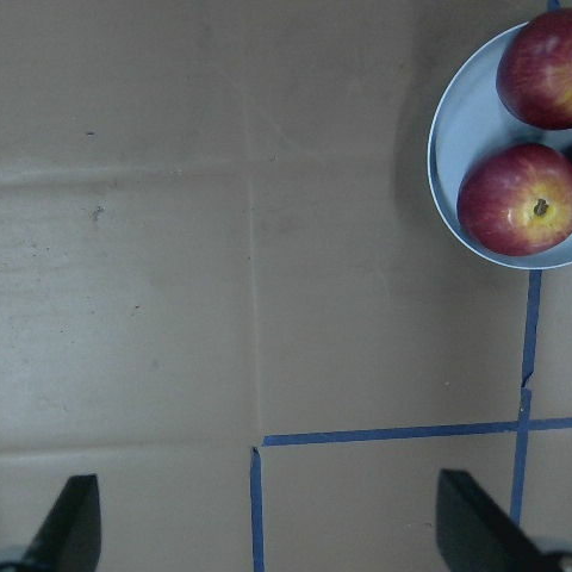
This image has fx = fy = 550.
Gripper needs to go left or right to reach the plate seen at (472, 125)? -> right
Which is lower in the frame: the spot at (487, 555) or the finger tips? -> the spot at (487, 555)
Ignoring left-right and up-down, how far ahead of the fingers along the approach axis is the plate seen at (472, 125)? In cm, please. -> about 27.7 cm
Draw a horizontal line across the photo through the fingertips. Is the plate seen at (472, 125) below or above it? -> above
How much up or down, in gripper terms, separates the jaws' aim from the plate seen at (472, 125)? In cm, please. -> 15.3 cm up
